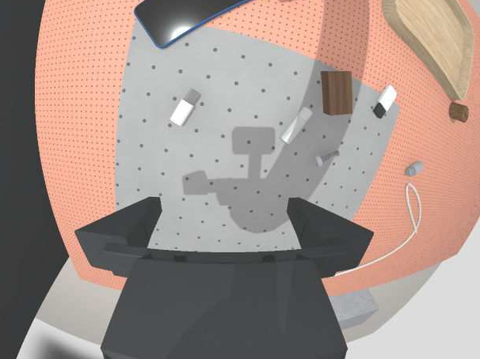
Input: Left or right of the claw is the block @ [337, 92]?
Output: Right.
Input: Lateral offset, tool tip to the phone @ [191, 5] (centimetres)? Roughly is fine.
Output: Left by 4cm.
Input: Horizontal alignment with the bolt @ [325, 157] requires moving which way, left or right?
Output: Right.
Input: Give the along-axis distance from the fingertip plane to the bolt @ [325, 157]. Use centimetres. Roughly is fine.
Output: ~14cm.
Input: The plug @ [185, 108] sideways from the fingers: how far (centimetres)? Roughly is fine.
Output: Left by 4cm.
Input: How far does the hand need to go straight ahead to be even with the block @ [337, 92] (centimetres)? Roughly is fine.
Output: ~13cm.
